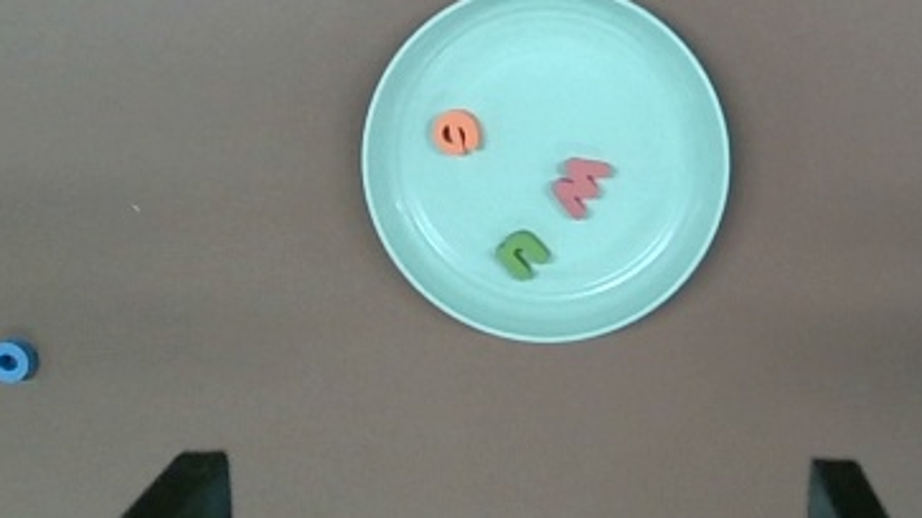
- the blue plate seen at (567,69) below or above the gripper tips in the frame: Above.
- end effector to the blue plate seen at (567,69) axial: 15 in.
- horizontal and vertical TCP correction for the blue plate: Right by 0 in, up by 2 in.
